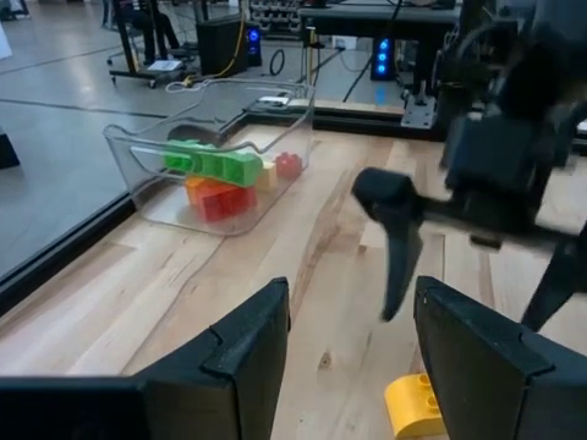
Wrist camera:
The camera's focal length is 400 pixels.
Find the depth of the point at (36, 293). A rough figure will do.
0.37 metres
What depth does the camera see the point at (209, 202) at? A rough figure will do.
0.43 metres
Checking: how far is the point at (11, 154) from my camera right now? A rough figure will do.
2.74 metres
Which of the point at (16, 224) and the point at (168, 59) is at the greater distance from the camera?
the point at (168, 59)
